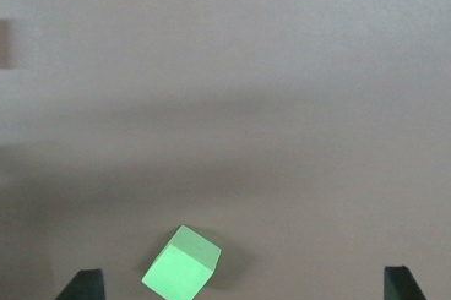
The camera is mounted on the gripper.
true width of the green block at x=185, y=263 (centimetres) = 5.9
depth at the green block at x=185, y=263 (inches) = 20.8
